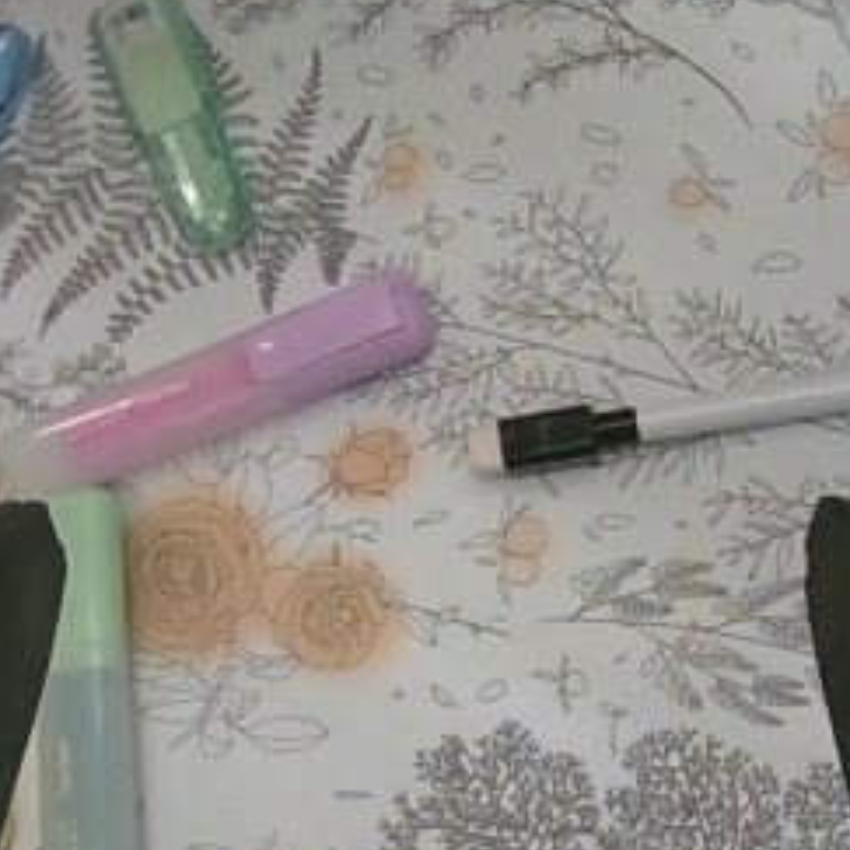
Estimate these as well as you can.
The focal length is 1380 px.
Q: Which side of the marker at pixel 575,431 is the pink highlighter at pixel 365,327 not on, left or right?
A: right
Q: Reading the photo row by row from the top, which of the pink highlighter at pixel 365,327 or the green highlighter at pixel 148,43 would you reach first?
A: the green highlighter
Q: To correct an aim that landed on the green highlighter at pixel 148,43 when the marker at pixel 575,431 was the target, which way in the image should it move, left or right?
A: right
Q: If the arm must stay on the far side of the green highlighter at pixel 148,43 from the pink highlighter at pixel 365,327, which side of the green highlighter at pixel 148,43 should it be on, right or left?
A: left
